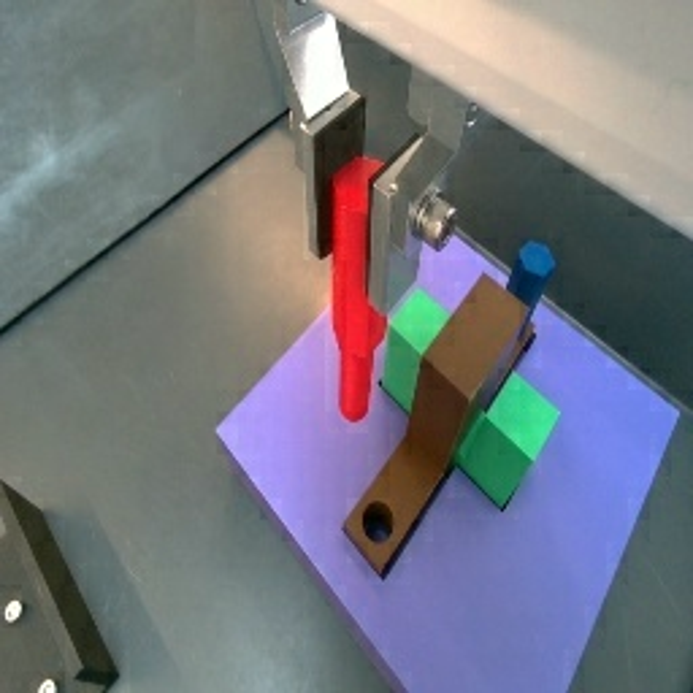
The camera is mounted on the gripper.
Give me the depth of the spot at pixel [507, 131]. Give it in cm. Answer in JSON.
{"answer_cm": 36.4}
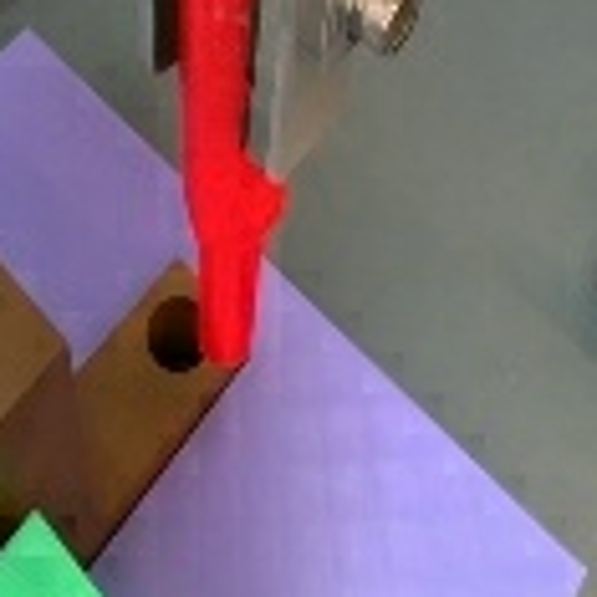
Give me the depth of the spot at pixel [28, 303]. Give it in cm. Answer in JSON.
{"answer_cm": 14.9}
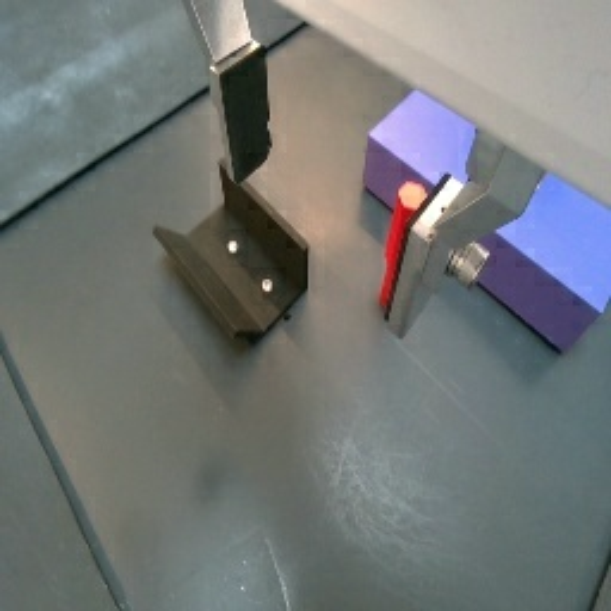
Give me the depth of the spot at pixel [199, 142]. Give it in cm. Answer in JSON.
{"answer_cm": 44.9}
